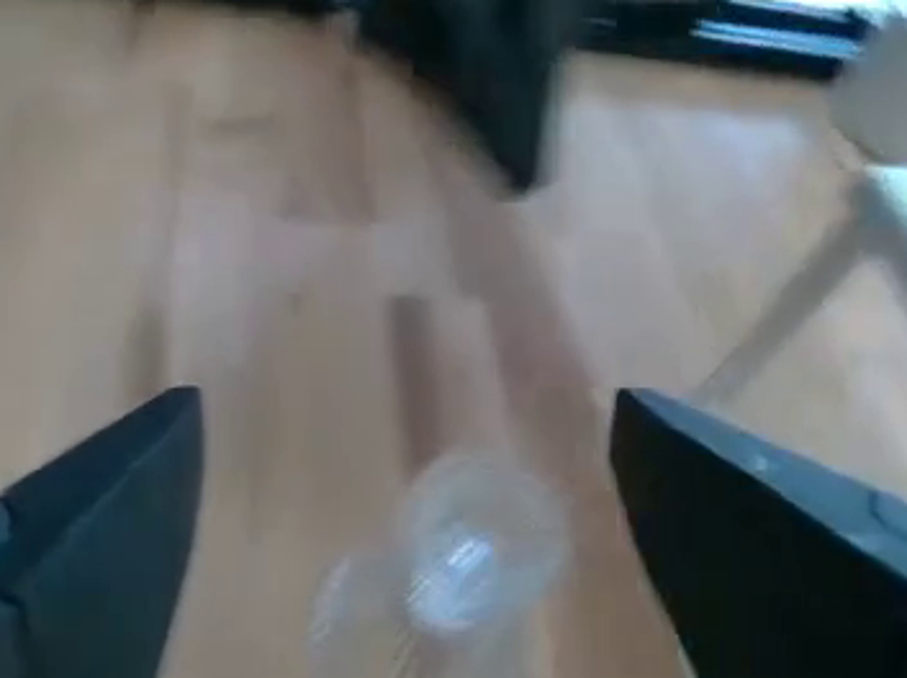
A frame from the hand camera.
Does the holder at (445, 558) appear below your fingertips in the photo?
yes
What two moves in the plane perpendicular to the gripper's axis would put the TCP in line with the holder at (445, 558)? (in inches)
0.9 inches to the right, 5.1 inches down
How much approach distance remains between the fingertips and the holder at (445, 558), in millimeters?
131 millimeters
